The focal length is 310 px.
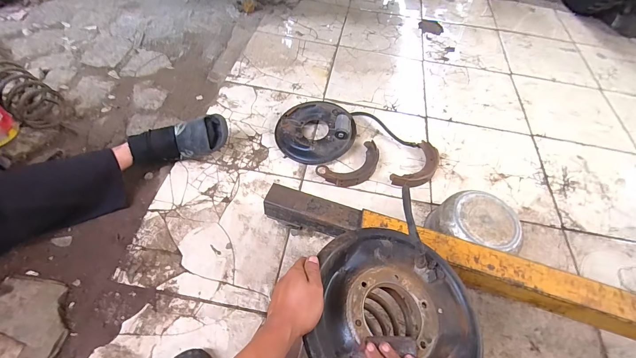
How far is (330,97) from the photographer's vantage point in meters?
1.216

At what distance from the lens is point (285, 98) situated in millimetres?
1184

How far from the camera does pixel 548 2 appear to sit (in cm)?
176.4

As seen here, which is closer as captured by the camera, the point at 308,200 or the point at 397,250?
the point at 397,250

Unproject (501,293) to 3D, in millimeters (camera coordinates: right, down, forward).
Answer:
(404, 253, 683)

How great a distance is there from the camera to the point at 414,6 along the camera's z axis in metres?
1.707

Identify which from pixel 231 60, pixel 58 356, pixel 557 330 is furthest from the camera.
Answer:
pixel 231 60

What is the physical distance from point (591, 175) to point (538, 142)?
19.3 centimetres

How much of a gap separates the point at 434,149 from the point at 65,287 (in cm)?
109.6

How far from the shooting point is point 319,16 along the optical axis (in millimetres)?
1568

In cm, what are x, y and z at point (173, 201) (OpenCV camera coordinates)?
(-41.7, 6.6, 89.6)

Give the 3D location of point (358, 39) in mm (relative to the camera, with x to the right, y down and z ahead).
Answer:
(189, -657, 1461)

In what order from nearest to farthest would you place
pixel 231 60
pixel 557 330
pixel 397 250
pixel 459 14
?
1. pixel 397 250
2. pixel 557 330
3. pixel 231 60
4. pixel 459 14

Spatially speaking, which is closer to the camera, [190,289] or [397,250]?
[397,250]

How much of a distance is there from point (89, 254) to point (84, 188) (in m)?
0.168

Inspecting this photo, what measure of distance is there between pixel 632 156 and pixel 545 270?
85.8 cm

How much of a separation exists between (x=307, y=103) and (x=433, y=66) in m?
0.676

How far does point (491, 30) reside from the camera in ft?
5.277

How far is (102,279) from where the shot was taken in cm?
75.1

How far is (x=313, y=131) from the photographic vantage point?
1.095 meters

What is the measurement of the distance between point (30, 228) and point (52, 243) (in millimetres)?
60

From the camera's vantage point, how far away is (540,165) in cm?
107.9
